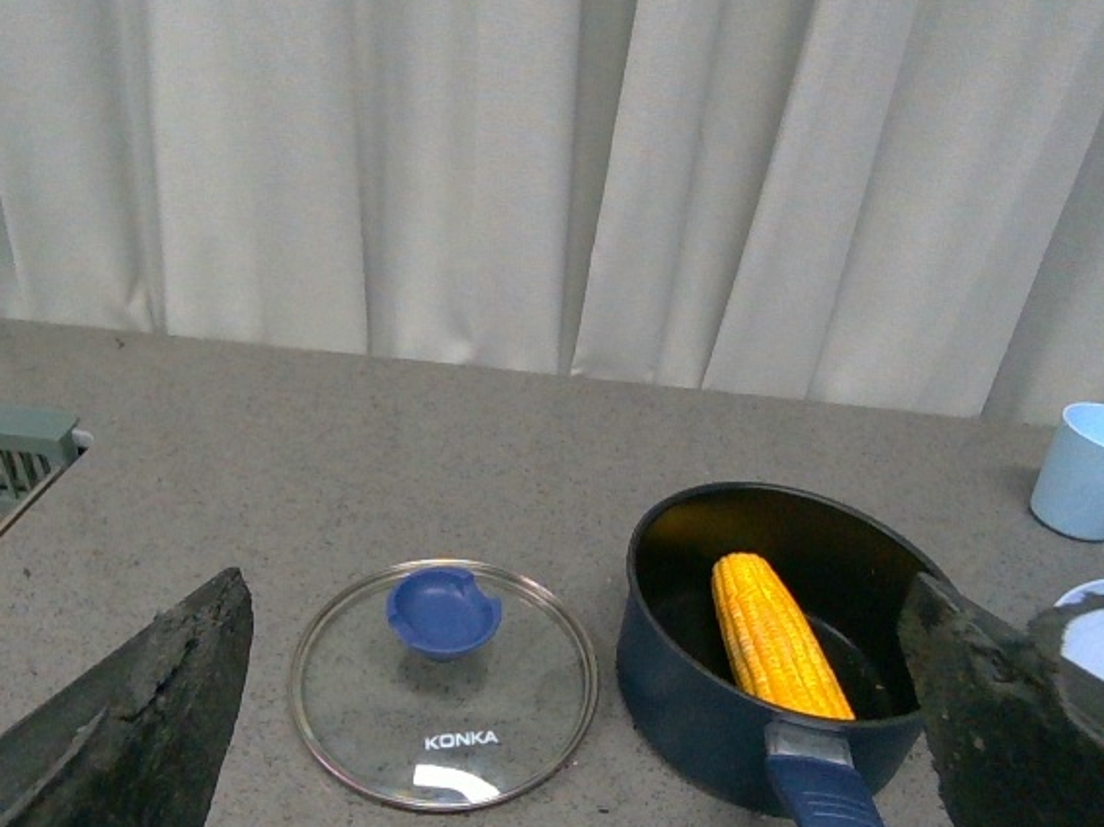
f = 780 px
- To centre the cob in the shot, which way should the camera pan, left or right?
A) left
B) right
- B
- If the photo were mistakenly rotated 180 degrees and then flipped top-to-bottom, which side of centre would the cob be on, left or right?
A) left
B) right
- A
